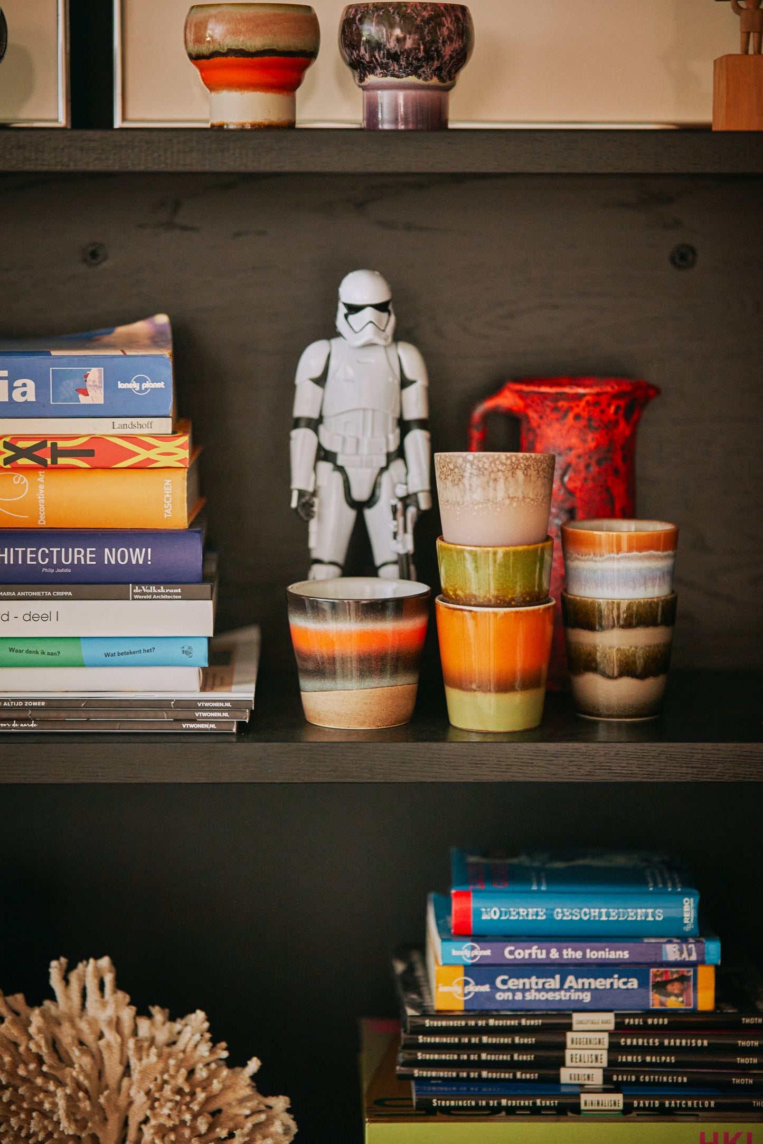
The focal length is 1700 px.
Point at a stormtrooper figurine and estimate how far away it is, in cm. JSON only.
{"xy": [361, 435], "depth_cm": 123.8}
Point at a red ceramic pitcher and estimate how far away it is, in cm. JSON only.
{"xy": [579, 455], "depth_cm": 123.1}
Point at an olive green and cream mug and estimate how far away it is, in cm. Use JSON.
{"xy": [496, 573], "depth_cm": 113.0}
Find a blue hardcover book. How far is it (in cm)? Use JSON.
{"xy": [559, 951], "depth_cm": 118.2}
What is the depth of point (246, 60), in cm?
114.6
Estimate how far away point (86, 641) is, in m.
1.162
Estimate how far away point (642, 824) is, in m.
1.353
